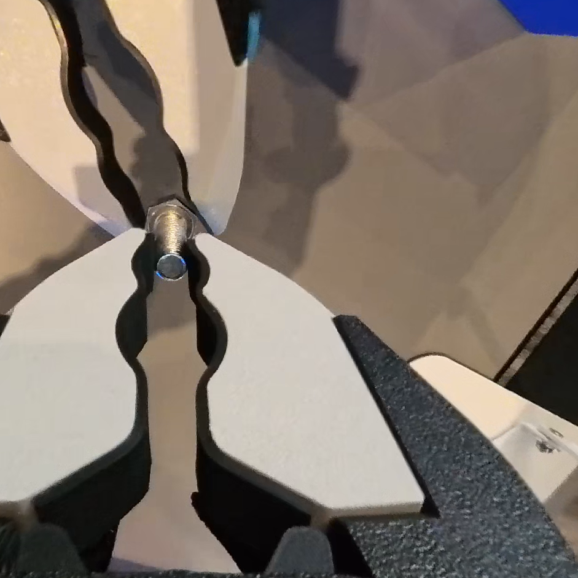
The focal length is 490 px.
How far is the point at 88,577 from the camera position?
4.9 centimetres

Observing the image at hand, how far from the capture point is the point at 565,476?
0.489 meters

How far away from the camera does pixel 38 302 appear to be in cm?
8.9

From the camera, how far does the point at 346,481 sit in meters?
0.069

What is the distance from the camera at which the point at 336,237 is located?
11.79 inches
